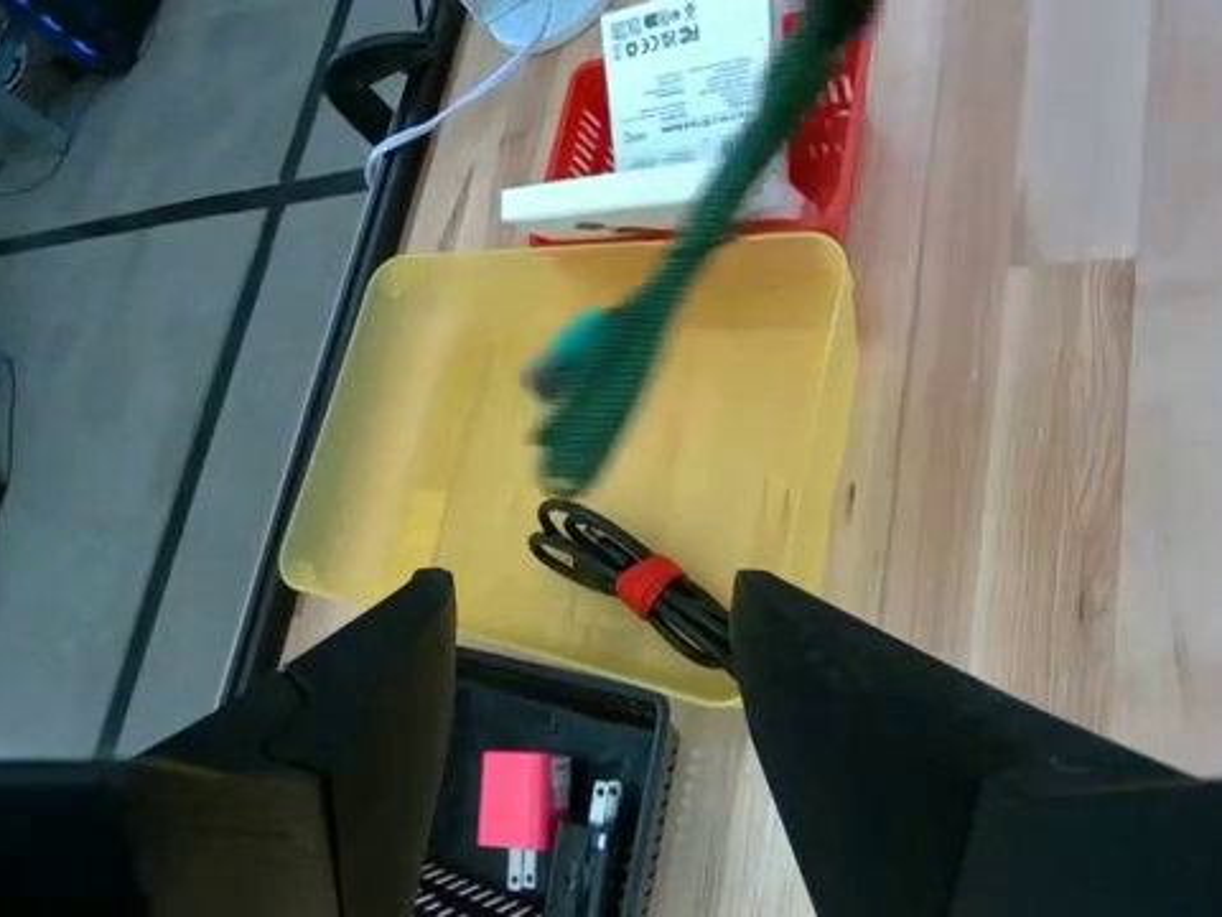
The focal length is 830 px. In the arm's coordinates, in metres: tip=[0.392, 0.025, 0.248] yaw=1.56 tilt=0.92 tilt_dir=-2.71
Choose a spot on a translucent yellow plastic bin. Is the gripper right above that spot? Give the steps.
Translucent yellow plastic bin: at (421, 497)
Going straight down, the gripper lands at: (888, 776)
Error right in the image ≈ -0.222 m
Error up in the image ≈ 0.162 m
Image right, in the arm's axes = (cos(yaw), sin(yaw)) = (cos(1.56), sin(1.56)) = (0.011, 1.000)
Image up, in the arm's axes = (-sin(yaw), cos(yaw)) = (-1.000, 0.011)
Move = error right × image right + error up × image up = -0.222 × (0.011, 1.000) + 0.162 × (-1.000, 0.011) = (-0.164, -0.220) m
Goal = tip + move = (0.392, 0.025) + (-0.164, -0.220) = (0.228, -0.195) m
Length of the move = √((-0.164)² + (-0.220)²) = 0.274 m
Lined up (within 0.02 m)? 0.274 ≥ 0.02, so no
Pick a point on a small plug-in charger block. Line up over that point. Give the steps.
Small plug-in charger block: at (523, 775)
Going straight down, the gripper lands at: (888, 776)
Error right in the image ≈ -0.143 m
Error up in the image ≈ 0.006 m
Image right, in the arm's axes = (cos(yaw), sin(yaw)) = (cos(1.56), sin(1.56)) = (0.011, 1.000)
Image up, in the arm's axes = (-sin(yaw), cos(yaw)) = (-1.000, 0.011)
Move = error right × image right + error up × image up = -0.143 × (0.011, 1.000) + 0.006 × (-1.000, 0.011) = (-0.008, -0.143) m
Goal = tip + move = (0.392, 0.025) + (-0.008, -0.143) = (0.384, -0.118) m
Length of the move = √((-0.008)² + (-0.143)²) = 0.143 m
Lined up already (within 0.02 m)? 0.143 ≥ 0.02, so no
